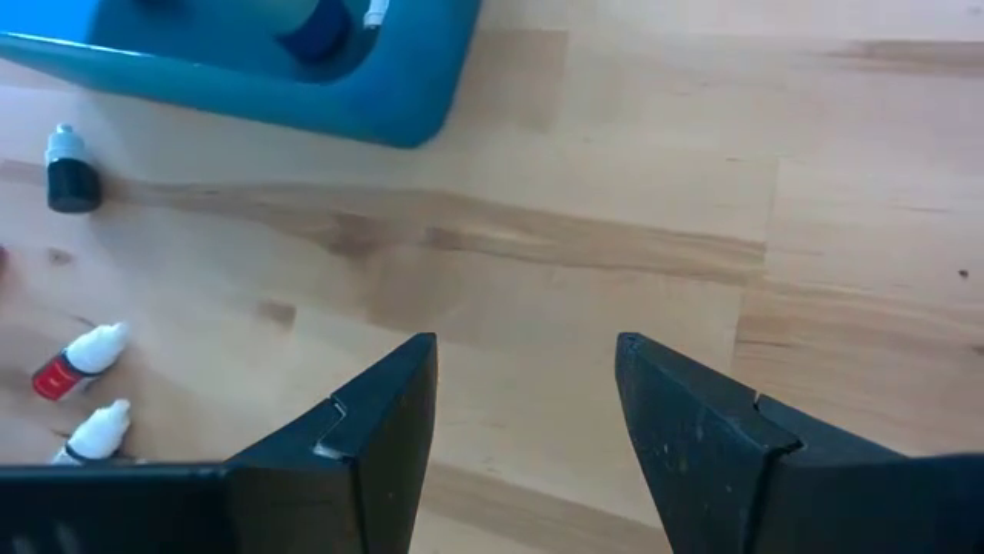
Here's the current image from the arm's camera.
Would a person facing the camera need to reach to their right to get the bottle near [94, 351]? Yes.
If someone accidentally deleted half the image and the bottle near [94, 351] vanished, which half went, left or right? Left.
